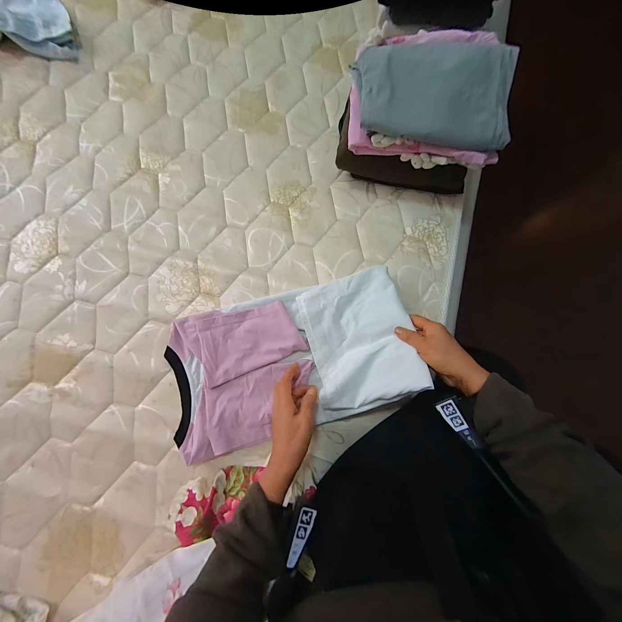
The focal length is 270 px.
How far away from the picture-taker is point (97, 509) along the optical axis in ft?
1.38

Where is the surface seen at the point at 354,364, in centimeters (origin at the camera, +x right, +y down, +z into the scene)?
(7.0, 8.6, 43.5)

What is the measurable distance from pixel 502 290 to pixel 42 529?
1.41 metres

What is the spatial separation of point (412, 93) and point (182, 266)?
499 mm

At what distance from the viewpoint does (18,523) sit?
411 millimetres

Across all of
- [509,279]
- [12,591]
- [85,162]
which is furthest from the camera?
[509,279]

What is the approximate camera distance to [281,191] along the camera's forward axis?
1.862 feet

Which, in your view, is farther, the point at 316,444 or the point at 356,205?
the point at 356,205

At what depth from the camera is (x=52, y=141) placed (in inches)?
22.80

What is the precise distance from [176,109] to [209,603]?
833mm

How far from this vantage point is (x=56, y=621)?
377 mm

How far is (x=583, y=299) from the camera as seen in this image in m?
0.78

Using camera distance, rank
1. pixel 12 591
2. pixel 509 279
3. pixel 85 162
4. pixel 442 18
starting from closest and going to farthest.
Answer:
1. pixel 12 591
2. pixel 85 162
3. pixel 442 18
4. pixel 509 279

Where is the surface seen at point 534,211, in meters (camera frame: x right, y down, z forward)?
(0.903, -0.403, 1.095)

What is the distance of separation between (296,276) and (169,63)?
595 millimetres

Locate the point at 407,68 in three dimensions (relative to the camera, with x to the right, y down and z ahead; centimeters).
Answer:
(15.7, -39.4, 43.9)

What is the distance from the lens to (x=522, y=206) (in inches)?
44.12

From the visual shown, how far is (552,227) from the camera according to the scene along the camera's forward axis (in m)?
1.06

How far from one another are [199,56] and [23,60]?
393mm

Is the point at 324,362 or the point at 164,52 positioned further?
the point at 164,52

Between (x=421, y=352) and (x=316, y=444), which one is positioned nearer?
(x=421, y=352)

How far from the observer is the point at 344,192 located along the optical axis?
1.858ft

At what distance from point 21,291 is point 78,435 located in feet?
0.95
